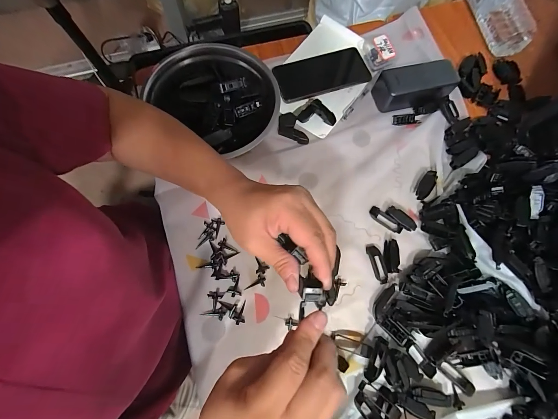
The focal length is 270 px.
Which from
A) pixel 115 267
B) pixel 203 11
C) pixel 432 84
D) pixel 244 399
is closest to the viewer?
pixel 244 399

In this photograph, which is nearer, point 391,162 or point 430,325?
point 430,325

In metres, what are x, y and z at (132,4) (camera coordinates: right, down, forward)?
(-0.690, -0.966, 1.289)

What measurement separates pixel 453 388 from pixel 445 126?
0.400 meters

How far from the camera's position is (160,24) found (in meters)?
1.268

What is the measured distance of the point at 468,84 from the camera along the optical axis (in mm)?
498

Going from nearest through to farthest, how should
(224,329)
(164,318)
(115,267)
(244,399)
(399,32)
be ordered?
(244,399)
(115,267)
(164,318)
(224,329)
(399,32)

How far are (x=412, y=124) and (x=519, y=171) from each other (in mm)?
174

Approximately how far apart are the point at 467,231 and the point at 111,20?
67.87 inches

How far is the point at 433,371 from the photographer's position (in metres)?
0.369

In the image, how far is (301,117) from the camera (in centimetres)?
46.8

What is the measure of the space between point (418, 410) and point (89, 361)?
1.223ft

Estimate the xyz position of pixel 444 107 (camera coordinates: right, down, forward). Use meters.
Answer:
(0.282, -0.174, 0.468)

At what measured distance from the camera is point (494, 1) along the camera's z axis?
20.53 inches

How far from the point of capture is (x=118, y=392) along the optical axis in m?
0.241

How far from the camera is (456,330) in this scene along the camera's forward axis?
37.7 centimetres

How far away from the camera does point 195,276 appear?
1.277 feet

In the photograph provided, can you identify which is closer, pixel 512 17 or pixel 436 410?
pixel 436 410

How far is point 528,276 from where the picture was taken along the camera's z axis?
1.183ft

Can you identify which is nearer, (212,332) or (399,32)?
(212,332)

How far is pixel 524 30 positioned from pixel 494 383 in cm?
58.5

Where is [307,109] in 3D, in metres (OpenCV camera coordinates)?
(0.049, -0.170, 0.466)

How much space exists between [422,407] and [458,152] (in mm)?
381
